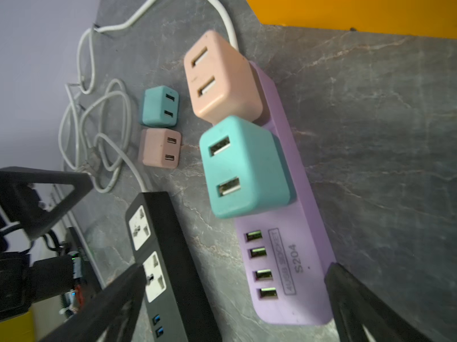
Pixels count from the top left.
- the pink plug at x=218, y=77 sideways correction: left: 0.006 meters
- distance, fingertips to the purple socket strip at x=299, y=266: 0.038 meters
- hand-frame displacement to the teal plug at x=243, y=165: right: 0.005 meters, up: 0.050 meters, forward: 0.012 meters
